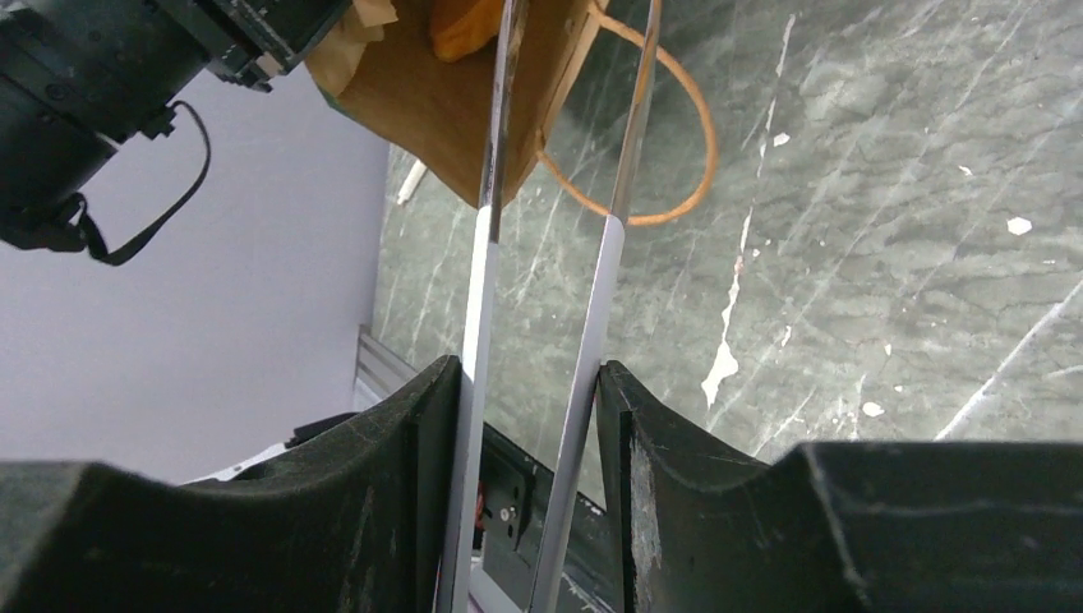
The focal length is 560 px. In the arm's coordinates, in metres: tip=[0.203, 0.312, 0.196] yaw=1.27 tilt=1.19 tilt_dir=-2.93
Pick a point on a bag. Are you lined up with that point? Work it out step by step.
Bag: at (419, 98)
Going straight down, the gripper lands at: (842, 359)
Gap right in the image ≈ -0.167 m
Gap up in the image ≈ 0.148 m
Image right, in the arm's axes = (cos(yaw), sin(yaw)) = (cos(1.27), sin(1.27)) = (0.296, 0.955)
Image up, in the arm's axes = (-sin(yaw), cos(yaw)) = (-0.955, 0.296)
Move = gap right · image right + gap up · image up = -0.167 · (0.296, 0.955) + 0.148 · (-0.955, 0.296) = (-0.191, -0.116) m
New position = tip + move = (0.203, 0.312) + (-0.191, -0.116) = (0.012, 0.196) m
Length of the move = √((-0.191)² + (-0.116)²) = 0.223 m
Lined up (within 0.02 m)? 0.223 ≥ 0.02, so no
